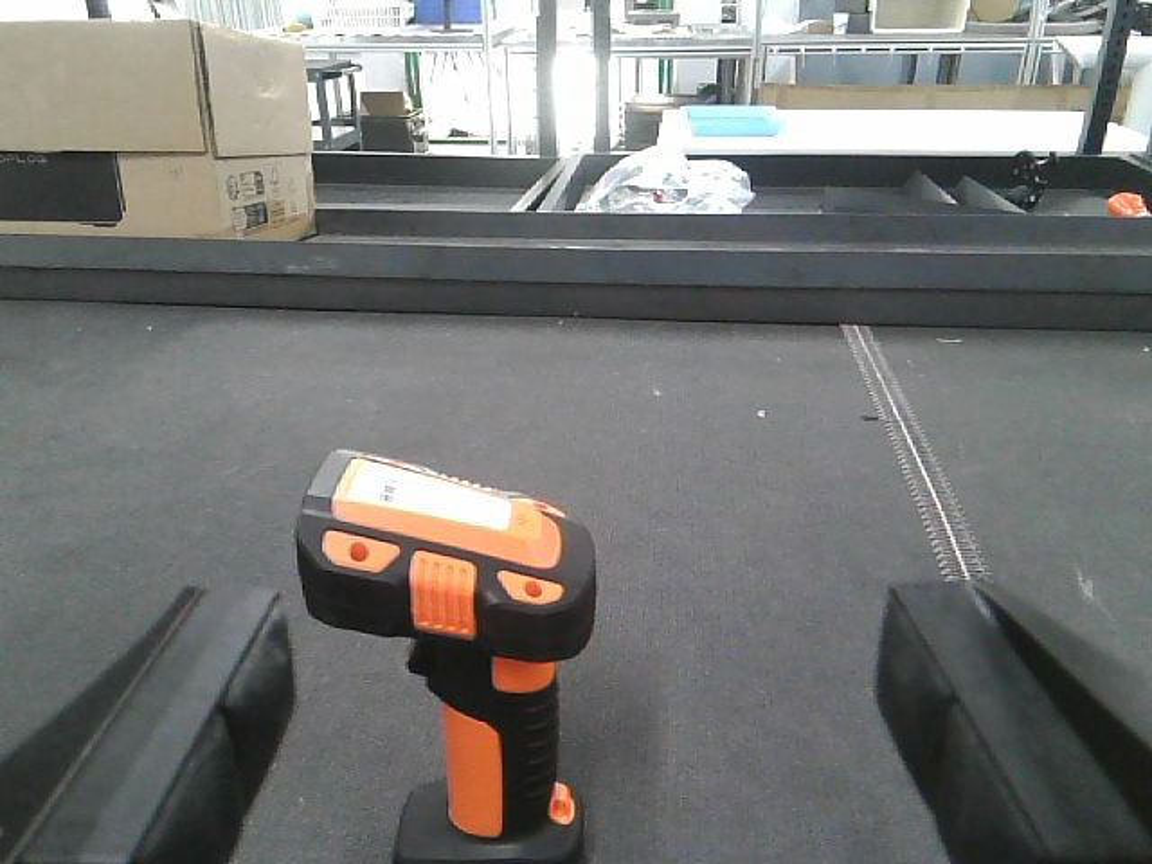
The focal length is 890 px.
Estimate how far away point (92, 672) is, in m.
0.489
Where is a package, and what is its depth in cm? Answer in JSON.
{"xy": [146, 126], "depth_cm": 94.8}
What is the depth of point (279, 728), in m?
0.107
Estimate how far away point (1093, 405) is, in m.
0.748
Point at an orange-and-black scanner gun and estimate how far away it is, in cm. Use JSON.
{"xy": [465, 567], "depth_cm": 29.3}
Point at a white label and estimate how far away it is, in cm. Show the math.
Position in the image: (378, 485)
Endpoints: (353, 479), (510, 511)
Apparent span = √((510 - 353)² + (511 - 479)²) = 160 px
Physical span ≈ 5.5 cm
Depth = focal length · physical span / apparent span = 890 · 5.5 / 160 = 30.6 cm
